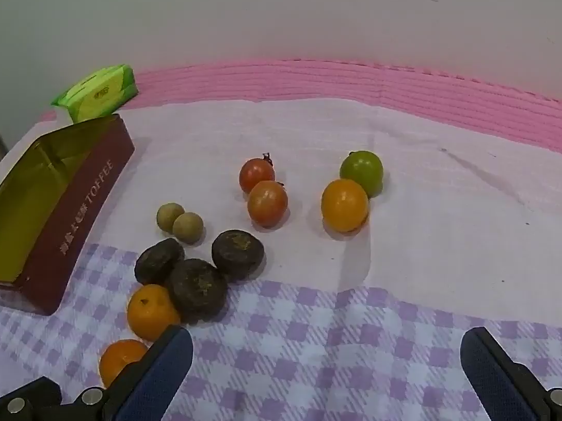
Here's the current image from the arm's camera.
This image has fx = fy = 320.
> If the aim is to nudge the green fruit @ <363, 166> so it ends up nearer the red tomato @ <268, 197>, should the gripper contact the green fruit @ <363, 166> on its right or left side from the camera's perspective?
right
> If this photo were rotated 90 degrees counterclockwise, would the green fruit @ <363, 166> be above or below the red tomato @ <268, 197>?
above
